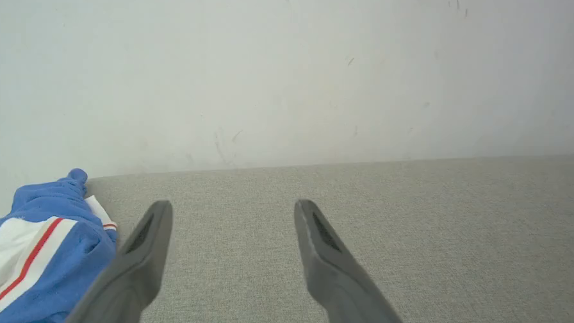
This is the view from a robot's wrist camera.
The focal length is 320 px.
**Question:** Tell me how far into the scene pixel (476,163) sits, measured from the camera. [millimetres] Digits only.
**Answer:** 497

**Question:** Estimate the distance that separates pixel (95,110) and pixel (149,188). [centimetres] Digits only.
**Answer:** 22.6

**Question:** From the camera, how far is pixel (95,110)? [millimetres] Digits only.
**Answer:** 524

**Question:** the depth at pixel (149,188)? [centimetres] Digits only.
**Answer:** 41.4

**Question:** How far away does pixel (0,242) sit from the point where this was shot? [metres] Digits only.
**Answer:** 0.228

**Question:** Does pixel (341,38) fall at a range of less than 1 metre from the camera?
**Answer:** Yes.

